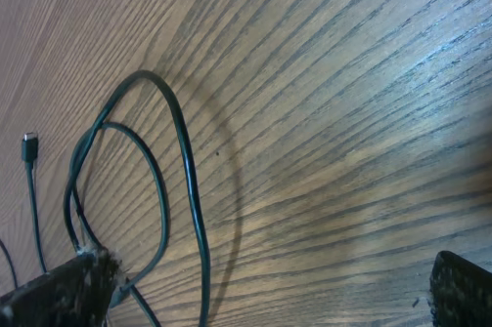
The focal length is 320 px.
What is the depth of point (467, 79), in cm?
11.0
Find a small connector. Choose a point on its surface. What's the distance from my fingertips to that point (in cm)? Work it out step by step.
Where the fingertips would meet: at (278, 266), depth ≈ 9.5 cm
Small connector: at (30, 138), depth ≈ 30.4 cm
Forward = object depth - fingertip depth = 30.4 - 9.5 = 20.9 cm
Right of the fingertips ≈ -24.0 cm
Down from the fingertips ≈ -4.6 cm
Total distance = sqrt(forward^2 + right^2 + down^2) = sqrt(20.9^2 + (-24.0)^2 + (-4.6)^2) = 32.2 cm
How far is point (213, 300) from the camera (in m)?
0.202
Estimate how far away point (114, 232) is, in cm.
25.6
